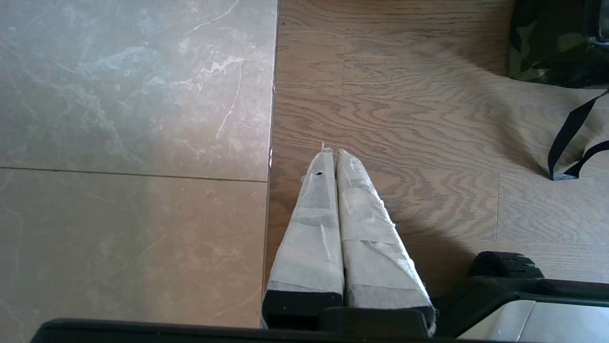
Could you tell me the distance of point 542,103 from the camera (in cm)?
57.8

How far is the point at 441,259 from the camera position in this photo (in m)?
0.583

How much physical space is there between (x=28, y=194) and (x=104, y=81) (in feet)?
0.875

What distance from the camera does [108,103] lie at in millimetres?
581

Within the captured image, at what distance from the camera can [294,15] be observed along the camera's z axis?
580 mm

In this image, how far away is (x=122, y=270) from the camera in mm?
581

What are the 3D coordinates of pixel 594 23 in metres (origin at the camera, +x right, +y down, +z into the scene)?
(0.383, -0.206, 0.409)

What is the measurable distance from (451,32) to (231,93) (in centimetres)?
43.2

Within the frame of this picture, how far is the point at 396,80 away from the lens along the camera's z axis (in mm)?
580

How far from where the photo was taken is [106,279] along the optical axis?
22.98 inches

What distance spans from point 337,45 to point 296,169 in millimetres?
248

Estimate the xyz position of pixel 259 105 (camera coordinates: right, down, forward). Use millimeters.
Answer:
(-89, -134, 580)

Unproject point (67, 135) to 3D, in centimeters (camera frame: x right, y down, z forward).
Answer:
(-45.9, -8.0, 58.3)

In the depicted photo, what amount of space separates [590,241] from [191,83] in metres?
0.813

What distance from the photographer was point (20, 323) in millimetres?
596

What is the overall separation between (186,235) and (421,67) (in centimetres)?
54.6

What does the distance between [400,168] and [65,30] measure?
695mm

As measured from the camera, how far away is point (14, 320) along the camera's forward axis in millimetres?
597
